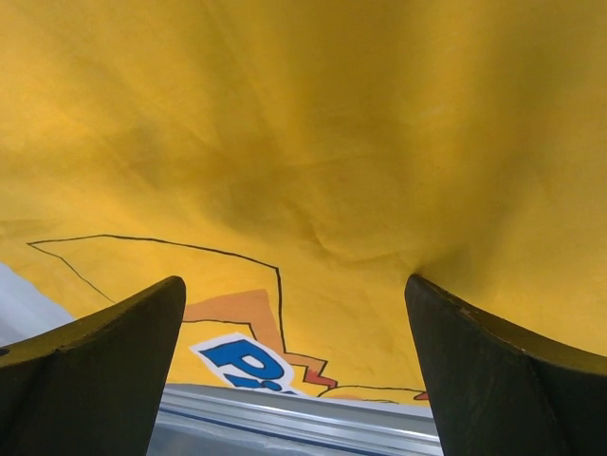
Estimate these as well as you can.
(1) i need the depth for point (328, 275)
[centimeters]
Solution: The camera is 17.8 centimeters from point (328, 275).
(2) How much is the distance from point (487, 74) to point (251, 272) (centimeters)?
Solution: Roughly 13.8 centimeters.
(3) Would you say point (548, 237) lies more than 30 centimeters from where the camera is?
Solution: no
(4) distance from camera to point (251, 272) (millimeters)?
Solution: That's 195 millimeters.
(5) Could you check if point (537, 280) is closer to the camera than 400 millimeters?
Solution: yes
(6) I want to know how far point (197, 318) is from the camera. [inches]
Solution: Depth: 9.9 inches.
